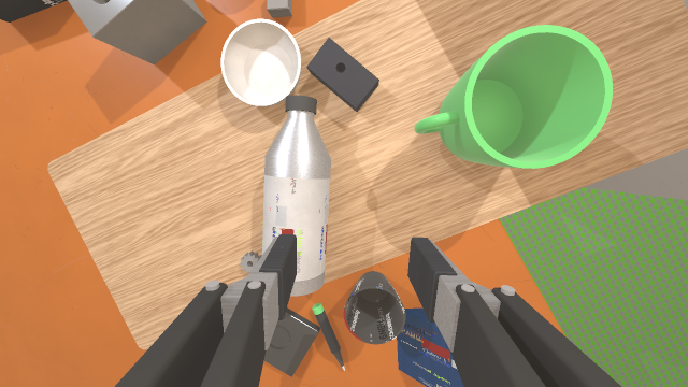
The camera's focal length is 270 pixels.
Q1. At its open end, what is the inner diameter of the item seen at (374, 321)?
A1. About 5.4cm

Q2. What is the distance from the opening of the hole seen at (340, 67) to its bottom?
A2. About 0.6cm

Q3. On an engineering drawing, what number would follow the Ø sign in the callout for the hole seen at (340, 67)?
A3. About 0.9cm

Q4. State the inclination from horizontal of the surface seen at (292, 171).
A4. About 7°

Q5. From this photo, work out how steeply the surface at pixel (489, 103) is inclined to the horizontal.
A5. About 0°

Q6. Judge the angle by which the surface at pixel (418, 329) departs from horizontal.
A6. About 42°

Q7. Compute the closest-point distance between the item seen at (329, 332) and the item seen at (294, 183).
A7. About 3.9cm

